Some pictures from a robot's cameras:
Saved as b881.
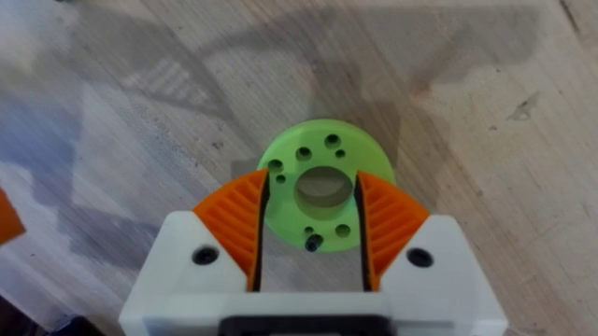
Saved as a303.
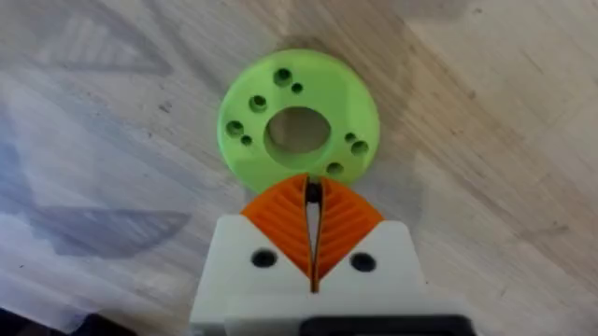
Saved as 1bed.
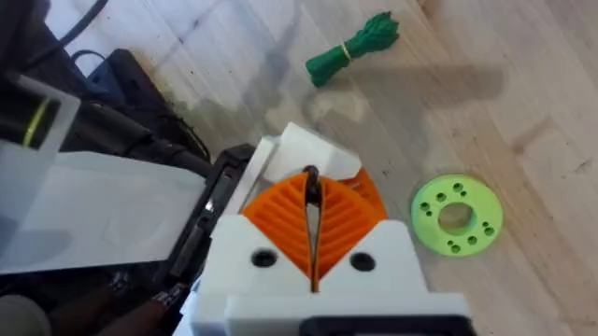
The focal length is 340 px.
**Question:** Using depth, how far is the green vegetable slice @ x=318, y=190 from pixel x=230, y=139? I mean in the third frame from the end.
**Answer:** 2.7 in

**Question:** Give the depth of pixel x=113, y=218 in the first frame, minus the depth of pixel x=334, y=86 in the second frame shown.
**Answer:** 2.6 in

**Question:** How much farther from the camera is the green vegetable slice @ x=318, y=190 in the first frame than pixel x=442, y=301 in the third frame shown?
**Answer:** 5.4 in

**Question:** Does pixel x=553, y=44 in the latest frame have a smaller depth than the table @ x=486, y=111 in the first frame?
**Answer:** No

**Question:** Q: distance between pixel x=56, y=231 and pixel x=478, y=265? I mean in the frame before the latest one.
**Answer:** 12.3 in

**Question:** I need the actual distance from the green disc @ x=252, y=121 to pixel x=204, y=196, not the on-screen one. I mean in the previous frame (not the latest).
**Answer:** 2.7 in

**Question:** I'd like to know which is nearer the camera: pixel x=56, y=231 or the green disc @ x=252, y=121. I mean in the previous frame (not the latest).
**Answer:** The green disc @ x=252, y=121

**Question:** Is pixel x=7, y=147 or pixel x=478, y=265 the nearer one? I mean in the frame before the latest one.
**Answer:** Pixel x=7, y=147

